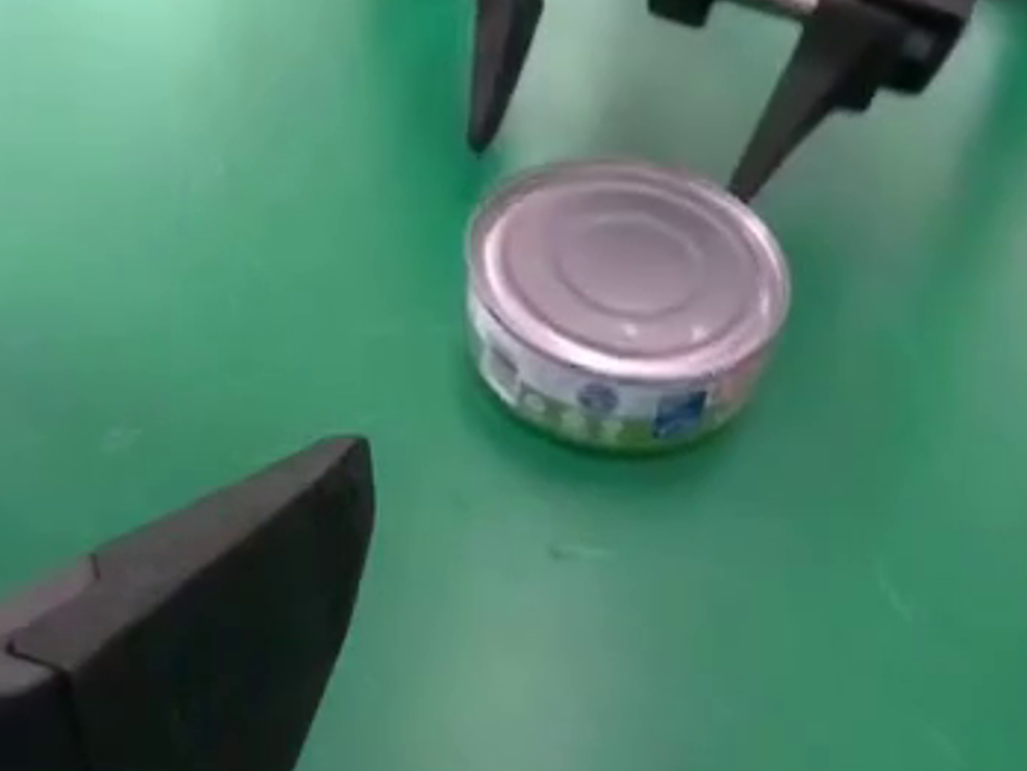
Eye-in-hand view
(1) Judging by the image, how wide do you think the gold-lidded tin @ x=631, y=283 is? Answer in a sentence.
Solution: That'd be about 8 centimeters.
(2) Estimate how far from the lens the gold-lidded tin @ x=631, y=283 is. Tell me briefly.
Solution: 25 centimeters or so.
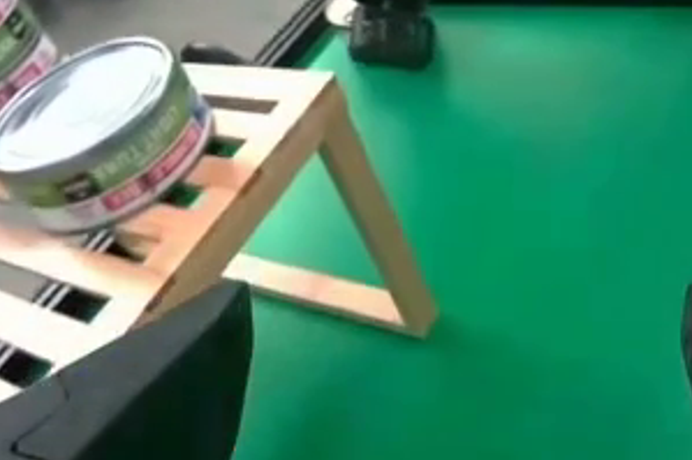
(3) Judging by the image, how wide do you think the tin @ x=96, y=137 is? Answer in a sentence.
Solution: That'd be about 8 centimeters.
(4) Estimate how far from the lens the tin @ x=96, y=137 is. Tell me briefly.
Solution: 27 centimeters or so.
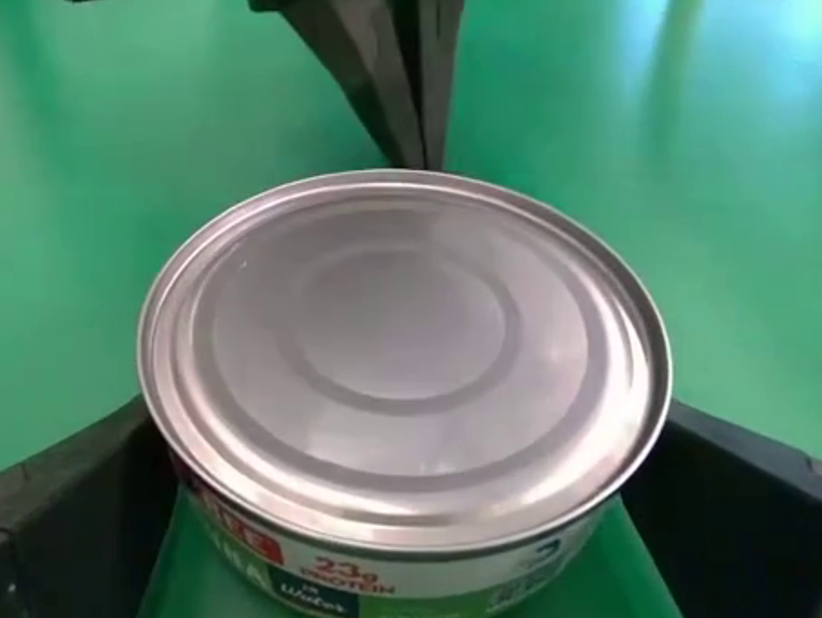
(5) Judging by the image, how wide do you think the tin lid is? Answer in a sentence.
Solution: That'd be about 8 centimeters.
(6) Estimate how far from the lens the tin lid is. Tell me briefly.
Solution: 9 centimeters or so.
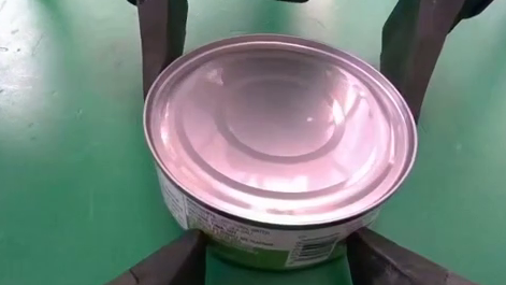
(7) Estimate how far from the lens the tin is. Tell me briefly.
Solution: 11 centimeters or so.
